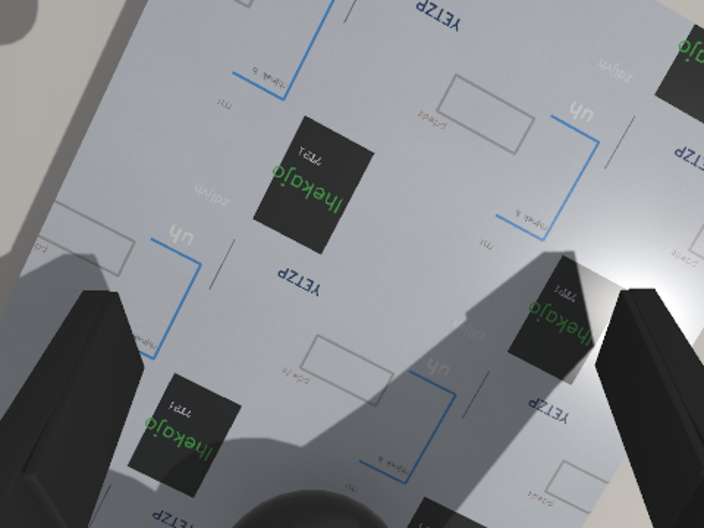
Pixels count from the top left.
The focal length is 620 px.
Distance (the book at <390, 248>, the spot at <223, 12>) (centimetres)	5.6
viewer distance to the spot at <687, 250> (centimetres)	12.6
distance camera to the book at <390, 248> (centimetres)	12.7
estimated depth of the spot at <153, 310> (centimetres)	13.0
